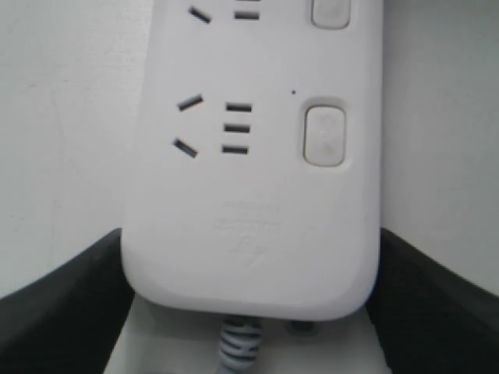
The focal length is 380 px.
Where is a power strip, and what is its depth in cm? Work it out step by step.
Position in the image: (252, 220)
Endpoints: (134, 157), (379, 160)
Size in pixels = sqrt((379 - 134)**2 + (160 - 157)**2) = 245 px
Actual size ~ 6.9 cm
Depth = focal length * actual size / size in pixels = 380 * 6.9 / 245 = 10.7 cm
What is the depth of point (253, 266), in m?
0.099
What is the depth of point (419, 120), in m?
0.140
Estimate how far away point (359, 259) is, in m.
0.100
